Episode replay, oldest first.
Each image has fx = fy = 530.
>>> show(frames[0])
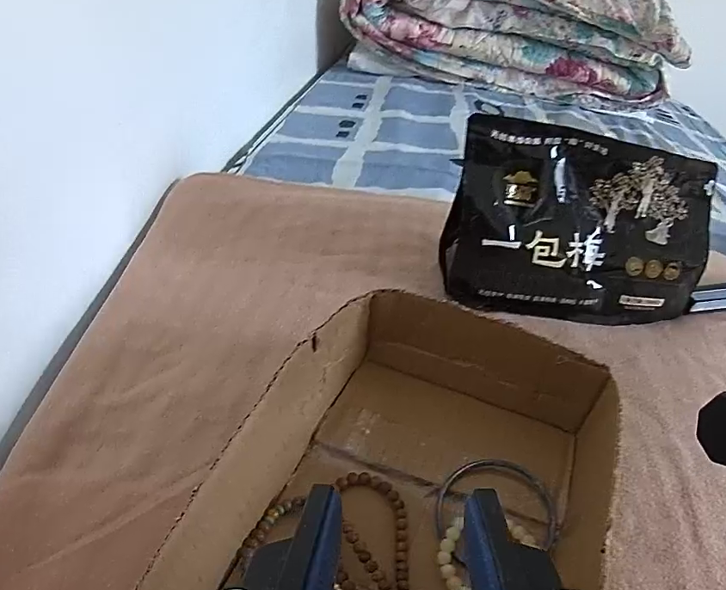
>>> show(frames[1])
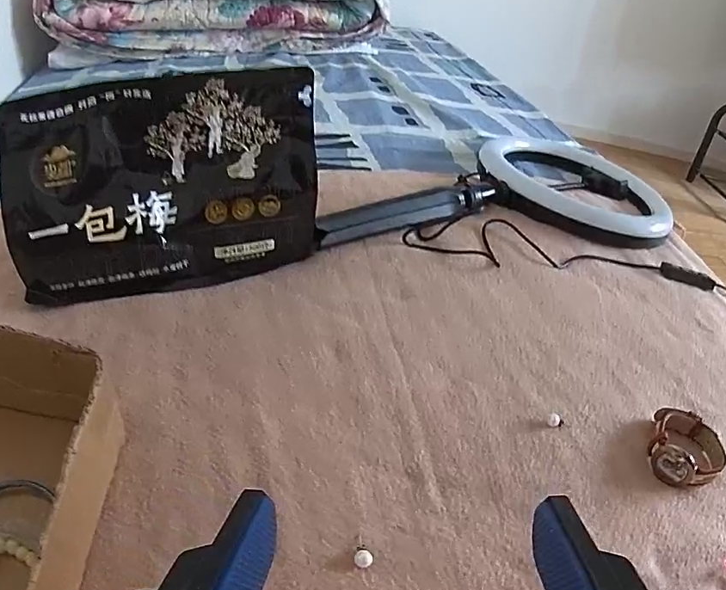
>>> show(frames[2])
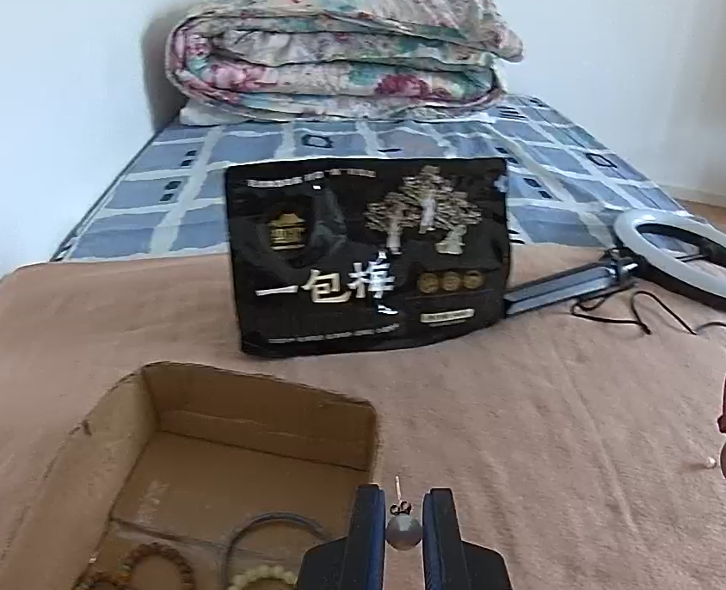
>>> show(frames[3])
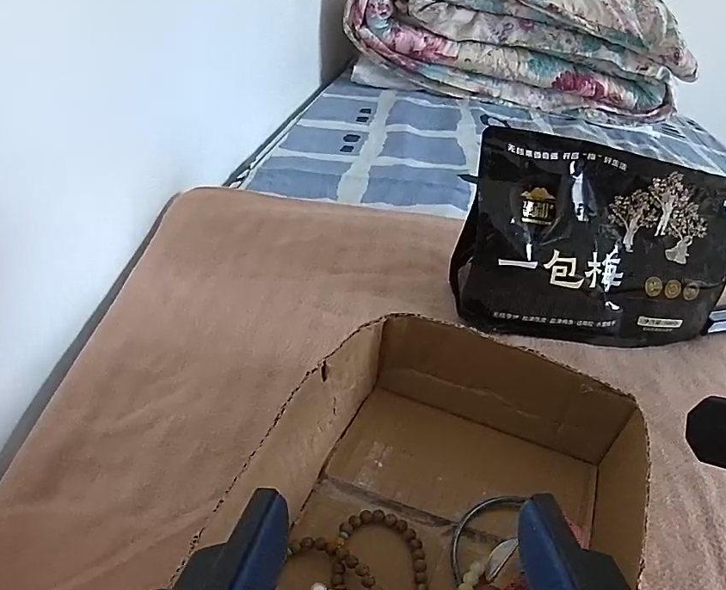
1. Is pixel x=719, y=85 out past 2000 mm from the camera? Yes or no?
no
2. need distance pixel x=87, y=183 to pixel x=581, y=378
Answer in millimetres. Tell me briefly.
Around 379 mm.
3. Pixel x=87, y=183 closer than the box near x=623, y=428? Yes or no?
no
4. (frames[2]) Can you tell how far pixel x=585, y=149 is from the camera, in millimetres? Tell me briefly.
About 1098 mm from the camera.
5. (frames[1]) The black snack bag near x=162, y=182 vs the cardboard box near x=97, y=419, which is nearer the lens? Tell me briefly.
Looks like the cardboard box.
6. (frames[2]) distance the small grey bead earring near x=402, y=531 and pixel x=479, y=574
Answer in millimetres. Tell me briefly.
Close to 29 mm.
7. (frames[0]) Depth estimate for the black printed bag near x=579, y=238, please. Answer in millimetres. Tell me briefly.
Looks like 406 mm.
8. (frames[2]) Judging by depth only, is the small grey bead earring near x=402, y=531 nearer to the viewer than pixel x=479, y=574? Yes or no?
no
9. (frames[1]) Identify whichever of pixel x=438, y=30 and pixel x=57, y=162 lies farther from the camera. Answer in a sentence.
Pixel x=438, y=30 is more distant.
